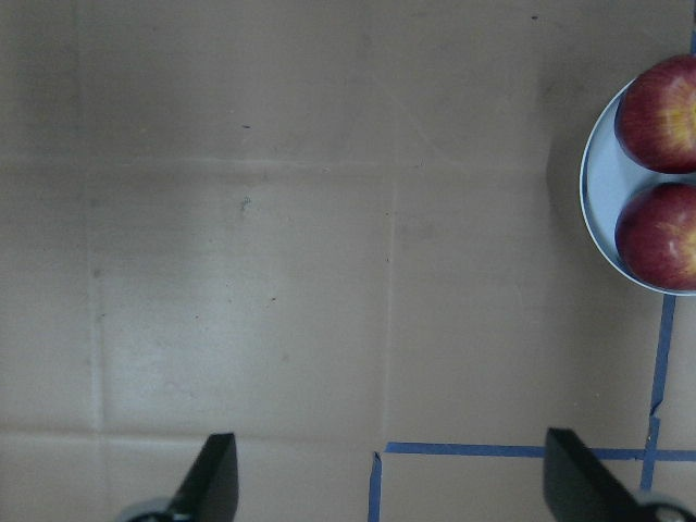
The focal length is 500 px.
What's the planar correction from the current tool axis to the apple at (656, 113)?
0.188 metres to the right / 0.139 metres up
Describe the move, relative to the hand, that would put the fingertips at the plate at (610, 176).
0.190 metres to the right / 0.102 metres up / 0.241 metres forward
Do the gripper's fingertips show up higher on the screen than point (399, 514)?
yes
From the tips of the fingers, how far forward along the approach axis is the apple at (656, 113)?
0.181 metres
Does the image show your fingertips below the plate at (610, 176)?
yes
